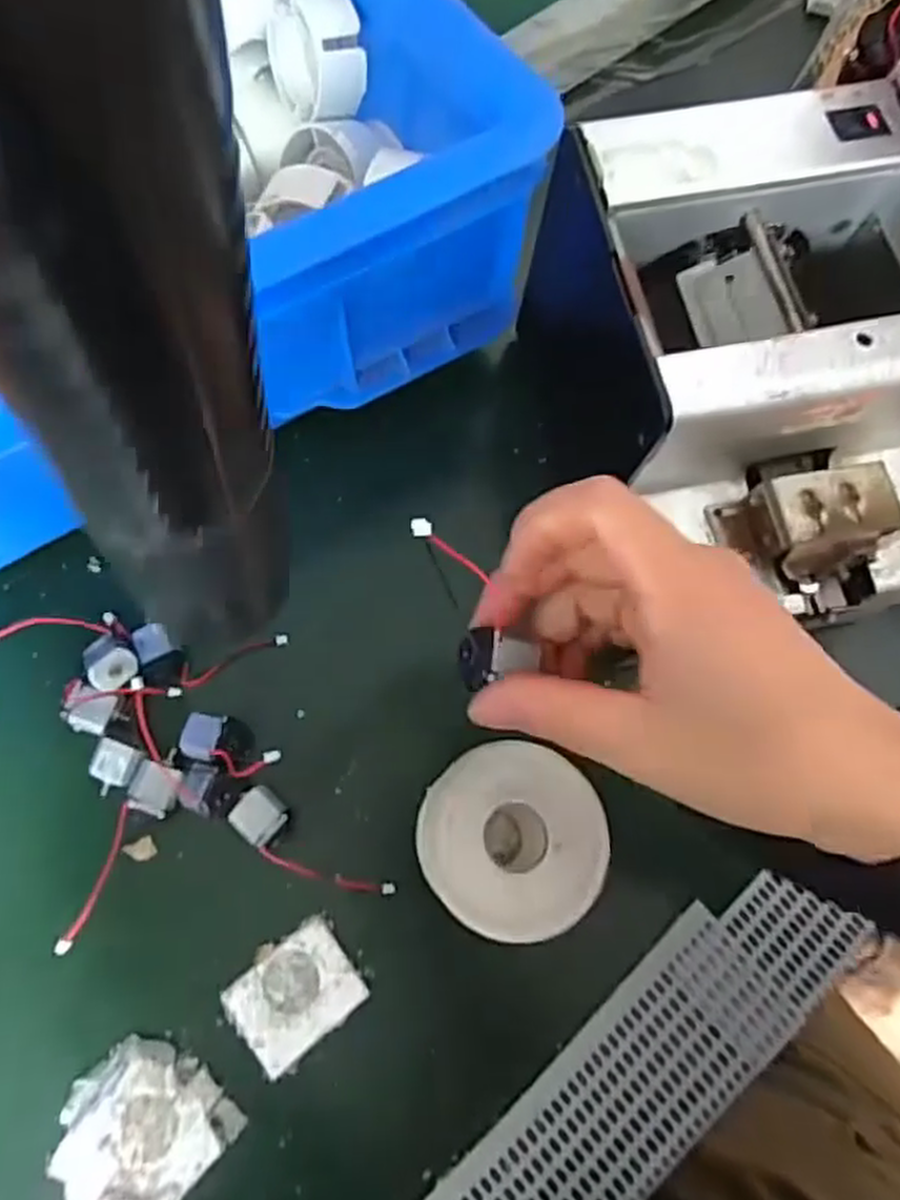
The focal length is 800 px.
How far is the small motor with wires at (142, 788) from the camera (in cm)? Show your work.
Edges: (153, 759), (62, 957)
Actual span ≈ 8.8 cm
Span in pixels = √((153 − 62)² + (957 − 759)²) = 218 px
Depth = focal length × actual span / span in pixels = 800 × 8.8 / 218 = 32.3 cm
